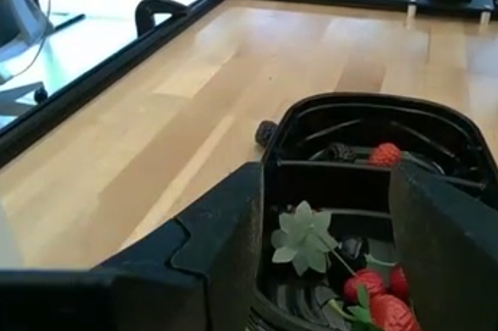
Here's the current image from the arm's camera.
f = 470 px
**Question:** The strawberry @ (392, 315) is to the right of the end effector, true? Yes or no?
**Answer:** Yes

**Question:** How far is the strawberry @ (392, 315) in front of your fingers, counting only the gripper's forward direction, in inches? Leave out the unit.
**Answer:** 3.3

